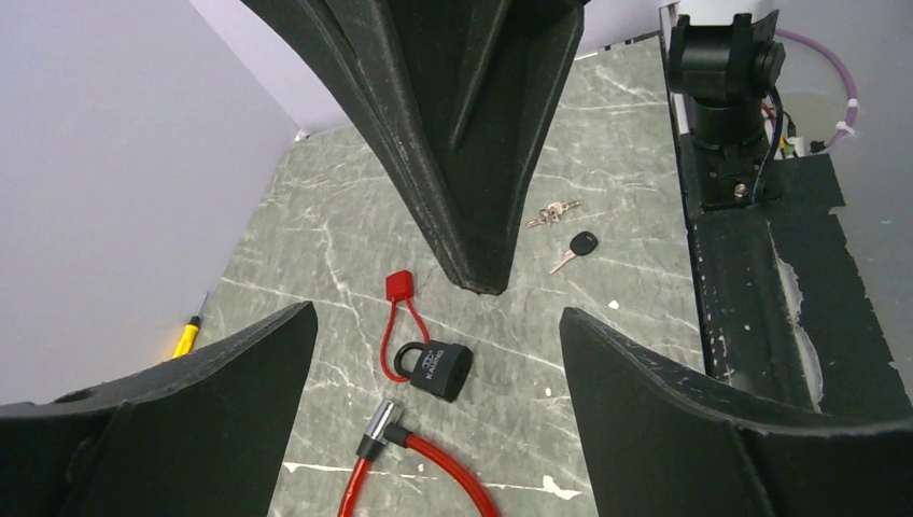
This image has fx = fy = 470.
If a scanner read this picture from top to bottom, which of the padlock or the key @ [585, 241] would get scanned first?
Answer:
The key.
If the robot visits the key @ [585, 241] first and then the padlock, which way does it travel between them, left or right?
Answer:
Left.
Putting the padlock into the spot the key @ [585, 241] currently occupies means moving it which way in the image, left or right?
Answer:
Right.
